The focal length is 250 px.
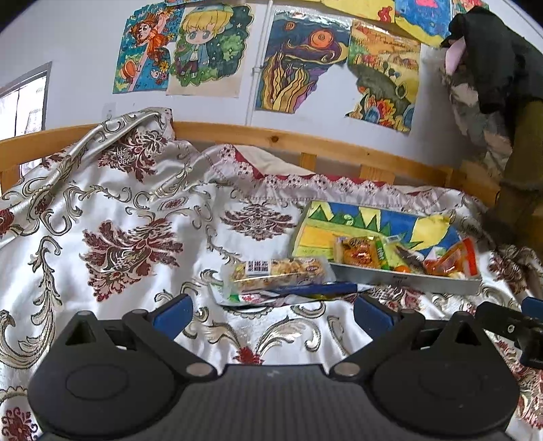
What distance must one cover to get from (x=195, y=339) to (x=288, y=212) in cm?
43.5

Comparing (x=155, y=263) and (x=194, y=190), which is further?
(x=194, y=190)

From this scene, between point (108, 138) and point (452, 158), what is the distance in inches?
41.45

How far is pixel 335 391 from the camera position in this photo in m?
0.051

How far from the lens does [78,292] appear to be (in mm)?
214

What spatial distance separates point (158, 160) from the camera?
0.524 m

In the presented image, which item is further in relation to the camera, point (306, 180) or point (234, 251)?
point (306, 180)

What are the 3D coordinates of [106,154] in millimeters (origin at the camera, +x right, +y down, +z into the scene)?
(-352, -171, 422)

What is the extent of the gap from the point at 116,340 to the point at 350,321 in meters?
0.271

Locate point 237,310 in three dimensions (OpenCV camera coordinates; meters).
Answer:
(-0.040, 0.084, 0.269)

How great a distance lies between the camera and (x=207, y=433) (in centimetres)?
3.7

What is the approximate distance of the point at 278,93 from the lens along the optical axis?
69.5 centimetres

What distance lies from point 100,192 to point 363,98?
767mm

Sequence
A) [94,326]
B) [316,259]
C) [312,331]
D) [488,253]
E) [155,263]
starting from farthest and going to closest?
[488,253]
[316,259]
[155,263]
[312,331]
[94,326]

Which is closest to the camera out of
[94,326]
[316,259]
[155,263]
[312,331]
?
[94,326]

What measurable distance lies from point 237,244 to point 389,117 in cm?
65.1

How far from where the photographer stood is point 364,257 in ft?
1.318

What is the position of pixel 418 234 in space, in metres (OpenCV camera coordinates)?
(0.336, -0.003, 0.519)

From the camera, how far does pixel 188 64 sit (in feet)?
2.149

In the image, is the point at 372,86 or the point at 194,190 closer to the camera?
the point at 194,190

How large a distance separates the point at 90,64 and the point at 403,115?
3.970ft

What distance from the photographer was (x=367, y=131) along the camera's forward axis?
2.383 ft

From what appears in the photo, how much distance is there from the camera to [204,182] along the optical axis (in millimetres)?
598
